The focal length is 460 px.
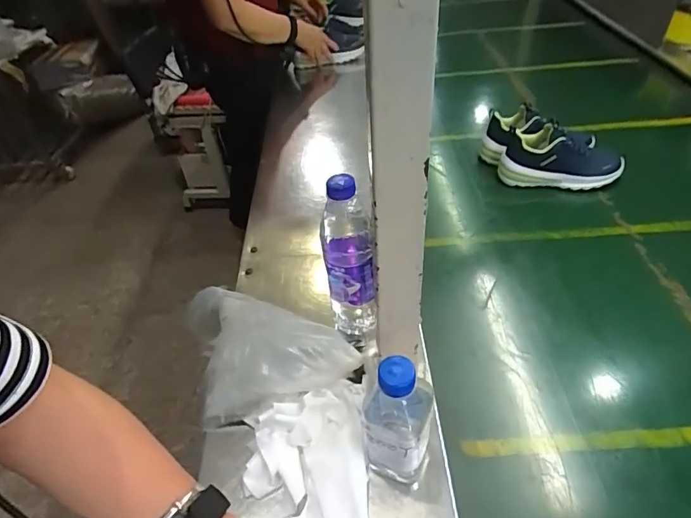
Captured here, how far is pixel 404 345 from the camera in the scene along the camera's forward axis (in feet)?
1.504

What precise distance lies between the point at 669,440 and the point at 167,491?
1.685ft

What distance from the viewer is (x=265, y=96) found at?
1285mm

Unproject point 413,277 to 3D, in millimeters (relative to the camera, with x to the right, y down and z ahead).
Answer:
(57, 16, 391)

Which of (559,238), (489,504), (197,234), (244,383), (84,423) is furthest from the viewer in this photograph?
(197,234)

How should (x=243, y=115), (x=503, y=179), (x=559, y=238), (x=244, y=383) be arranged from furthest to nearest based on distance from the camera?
(x=243, y=115) > (x=503, y=179) > (x=559, y=238) > (x=244, y=383)

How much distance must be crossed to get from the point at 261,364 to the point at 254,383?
0.026 meters

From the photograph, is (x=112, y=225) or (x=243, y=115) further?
(x=112, y=225)

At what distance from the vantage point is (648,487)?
47.0cm

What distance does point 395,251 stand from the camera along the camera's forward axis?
372 millimetres

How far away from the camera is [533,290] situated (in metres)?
0.673

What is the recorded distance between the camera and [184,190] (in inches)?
75.93

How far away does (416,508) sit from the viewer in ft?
1.474

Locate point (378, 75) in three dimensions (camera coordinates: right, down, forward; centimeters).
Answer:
(1.8, -10.2, 25.7)

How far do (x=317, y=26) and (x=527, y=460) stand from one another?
1038 mm

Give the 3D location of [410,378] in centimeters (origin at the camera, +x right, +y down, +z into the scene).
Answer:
(5.4, 9.9, 38.6)

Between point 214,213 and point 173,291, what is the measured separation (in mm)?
359

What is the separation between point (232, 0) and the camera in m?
0.975

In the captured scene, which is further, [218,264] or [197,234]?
[197,234]

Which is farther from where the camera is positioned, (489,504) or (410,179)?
(489,504)

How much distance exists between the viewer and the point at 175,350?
144.5cm

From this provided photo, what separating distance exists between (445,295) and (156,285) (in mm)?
1321

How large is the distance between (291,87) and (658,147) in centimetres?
96.3
